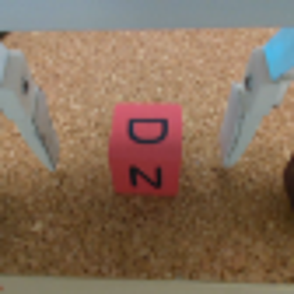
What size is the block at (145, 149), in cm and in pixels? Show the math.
Actual span: about 4.5 cm
Opposite edges: (145, 106), (145, 194)
Span in the image = 194 - 106 = 88 px
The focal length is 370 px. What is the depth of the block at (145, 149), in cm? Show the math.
Depth = focal length * actual span / span in the image = 370 * 4.5 / 88 = 18.9 cm
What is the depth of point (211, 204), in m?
0.19
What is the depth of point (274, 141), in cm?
21.7
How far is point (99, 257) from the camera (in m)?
0.18
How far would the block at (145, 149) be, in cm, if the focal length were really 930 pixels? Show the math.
Depth = focal length * actual span / span in the image = 930 * 4.5 / 88 = 47.6 cm
